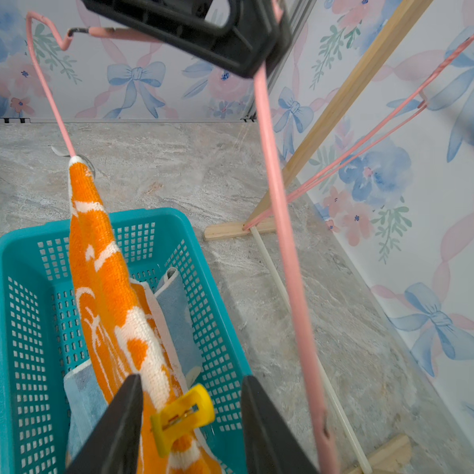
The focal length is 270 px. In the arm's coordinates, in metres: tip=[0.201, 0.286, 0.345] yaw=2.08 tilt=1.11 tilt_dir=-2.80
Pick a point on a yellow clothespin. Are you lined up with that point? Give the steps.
Yellow clothespin: pixel (177, 418)
Where the gripper would land, going straight down: (200, 388)
Error right in the picture ~ -0.008 m
Error up in the picture ~ -0.008 m
Picture right, in the arm's axes = (cos(yaw), sin(yaw)) = (cos(2.08), sin(2.08)) = (-0.487, 0.873)
Picture up, in the arm's axes = (-sin(yaw), cos(yaw)) = (-0.873, -0.487)
Move = error right * picture right + error up * picture up = -0.008 * (-0.487, 0.873) + (-0.008) * (-0.873, -0.487) = (0.011, -0.003) m
Goal = tip + move = (0.201, 0.286) + (0.011, -0.003) = (0.212, 0.283) m
Length of the move = sqrt(0.011**2 + (-0.003)**2) = 0.011 m
Lined up (within 0.02 m)? 0.011 < 0.02, so yes
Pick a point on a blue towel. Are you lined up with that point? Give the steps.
Blue towel: pixel (169, 293)
Where the gripper would land, going straight down: (200, 388)
Error right in the picture ~ 0.038 m (measured parallel to the ground, though from here the point appears left of the landing spot)
Error up in the picture ~ 0.148 m
Picture right, in the arm's axes = (cos(yaw), sin(yaw)) = (cos(2.08), sin(2.08)) = (-0.487, 0.873)
Picture up, in the arm's axes = (-sin(yaw), cos(yaw)) = (-0.873, -0.487)
Move = error right * picture right + error up * picture up = 0.038 * (-0.487, 0.873) + 0.148 * (-0.873, -0.487) = (-0.148, -0.039) m
Goal = tip + move = (0.201, 0.286) + (-0.148, -0.039) = (0.053, 0.247) m
Length of the move = sqrt((-0.148)**2 + (-0.039)**2) = 0.153 m
Lined up (within 0.02 m)? 0.153 >= 0.02, so no
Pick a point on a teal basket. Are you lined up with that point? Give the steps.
Teal basket: pixel (37, 334)
Where the gripper would land, going straight down: (200, 388)
Error right in the picture ~ -0.126 m
Error up in the picture ~ 0.092 m
Picture right, in the arm's axes = (cos(yaw), sin(yaw)) = (cos(2.08), sin(2.08)) = (-0.487, 0.873)
Picture up, in the arm's axes = (-sin(yaw), cos(yaw)) = (-0.873, -0.487)
Move = error right * picture right + error up * picture up = -0.126 * (-0.487, 0.873) + 0.092 * (-0.873, -0.487) = (-0.019, -0.155) m
Goal = tip + move = (0.201, 0.286) + (-0.019, -0.155) = (0.182, 0.131) m
Length of the move = sqrt((-0.019)**2 + (-0.155)**2) = 0.156 m
Lined up (within 0.02 m)? 0.156 >= 0.02, so no
